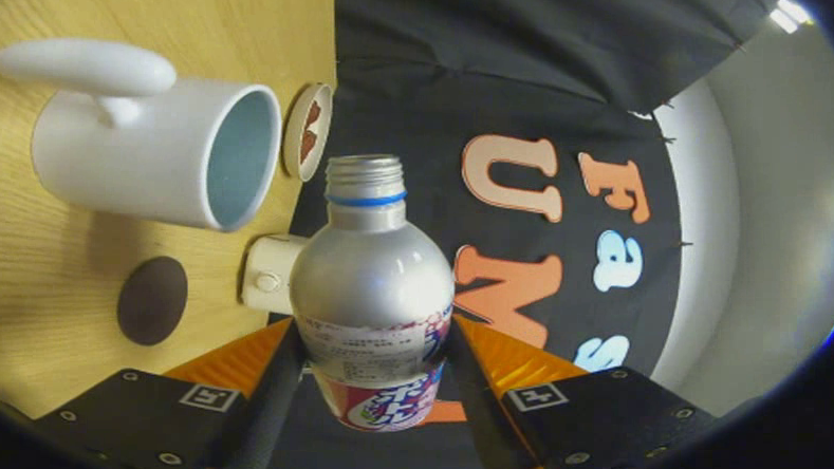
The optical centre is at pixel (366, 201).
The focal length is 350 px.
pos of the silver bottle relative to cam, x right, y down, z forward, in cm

(0.2, 3.1, 10.6)

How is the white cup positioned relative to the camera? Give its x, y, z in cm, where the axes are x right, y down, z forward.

(-7.1, -1.8, 9.3)

